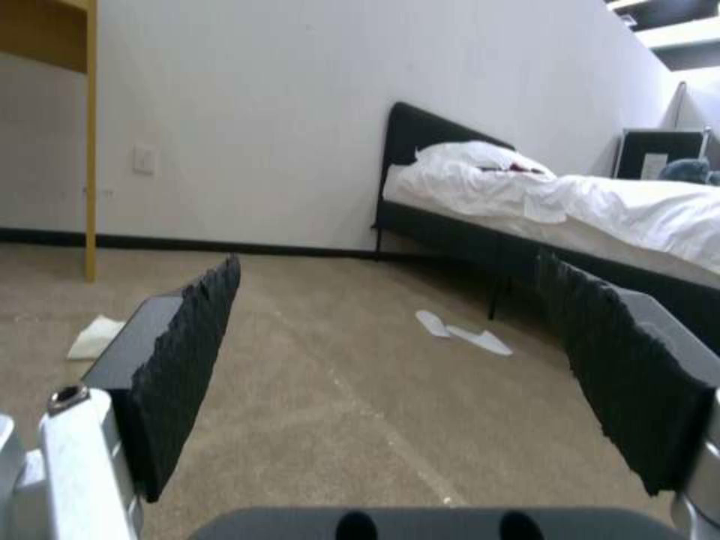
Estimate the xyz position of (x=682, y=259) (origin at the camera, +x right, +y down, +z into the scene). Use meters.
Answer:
(1.040, -0.030, 1.186)

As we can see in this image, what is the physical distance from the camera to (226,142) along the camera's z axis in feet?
6.463

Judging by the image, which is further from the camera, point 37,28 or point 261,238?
point 261,238

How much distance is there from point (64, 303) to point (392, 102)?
200.1 centimetres

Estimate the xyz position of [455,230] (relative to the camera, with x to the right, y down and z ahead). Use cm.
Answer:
(51.6, -17.0, 201.3)

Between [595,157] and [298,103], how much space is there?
3578mm

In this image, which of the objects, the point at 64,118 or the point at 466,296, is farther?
the point at 466,296

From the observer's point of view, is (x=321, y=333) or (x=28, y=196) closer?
(x=321, y=333)

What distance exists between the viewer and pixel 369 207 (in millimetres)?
2544

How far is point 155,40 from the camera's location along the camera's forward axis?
1720mm

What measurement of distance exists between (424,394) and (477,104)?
2.377 m

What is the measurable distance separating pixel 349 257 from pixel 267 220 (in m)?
0.609

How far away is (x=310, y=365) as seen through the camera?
106.7 cm

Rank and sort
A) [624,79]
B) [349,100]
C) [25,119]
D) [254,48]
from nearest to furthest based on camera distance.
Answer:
[25,119] → [254,48] → [349,100] → [624,79]

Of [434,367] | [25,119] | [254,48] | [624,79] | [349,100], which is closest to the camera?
[434,367]

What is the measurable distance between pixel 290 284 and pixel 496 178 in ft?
3.584

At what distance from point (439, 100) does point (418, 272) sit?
3.278ft

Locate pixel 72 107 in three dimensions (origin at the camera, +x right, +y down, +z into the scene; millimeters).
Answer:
(-1268, -542, 1605)

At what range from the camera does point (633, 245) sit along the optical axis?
51.30 inches

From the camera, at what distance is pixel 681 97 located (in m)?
4.983

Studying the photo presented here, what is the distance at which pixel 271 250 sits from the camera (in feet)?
7.168

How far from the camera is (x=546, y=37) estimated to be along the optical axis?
128.12 inches

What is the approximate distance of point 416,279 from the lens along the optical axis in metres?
2.287
